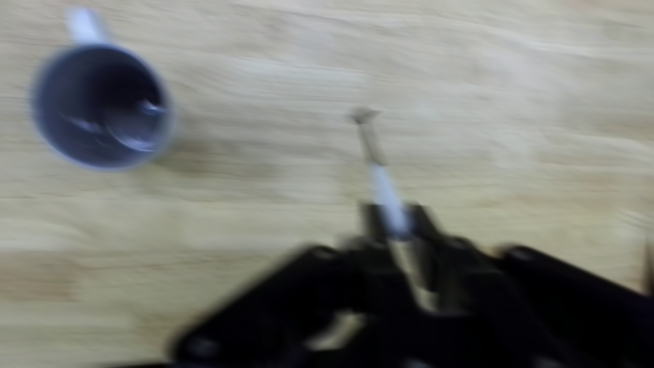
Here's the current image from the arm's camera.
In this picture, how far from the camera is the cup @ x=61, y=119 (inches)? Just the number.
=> 10.6
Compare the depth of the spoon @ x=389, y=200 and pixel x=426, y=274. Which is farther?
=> spoon @ x=389, y=200
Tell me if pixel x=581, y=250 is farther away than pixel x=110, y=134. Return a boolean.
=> True
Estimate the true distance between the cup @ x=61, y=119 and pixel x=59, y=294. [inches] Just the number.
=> 7.8
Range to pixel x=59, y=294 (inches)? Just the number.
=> 14.6
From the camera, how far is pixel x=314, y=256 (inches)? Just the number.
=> 4.6
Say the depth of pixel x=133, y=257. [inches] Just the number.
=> 15.1
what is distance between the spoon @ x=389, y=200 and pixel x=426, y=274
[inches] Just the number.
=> 1.6
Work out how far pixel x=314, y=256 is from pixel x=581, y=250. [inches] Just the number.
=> 22.0
